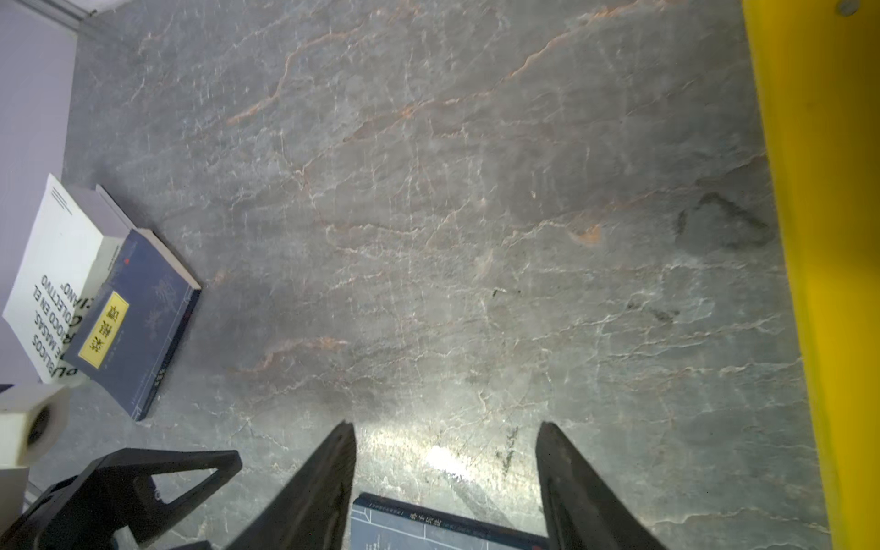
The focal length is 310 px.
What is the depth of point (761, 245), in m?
0.18
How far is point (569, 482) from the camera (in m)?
0.07
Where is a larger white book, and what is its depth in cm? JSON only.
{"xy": [78, 232], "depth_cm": 38.6}
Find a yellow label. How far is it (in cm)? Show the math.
Pixel: (105, 329)
Edges: (88, 361), (123, 298)
Size in pixels = sqrt((123 - 88)^2 + (361 - 298)^2) = 72 px
True size ≈ 9.1 cm
Depth = focal length * true size / size in pixels = 310 * 9.1 / 72 = 39.2 cm
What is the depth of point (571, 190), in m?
0.22
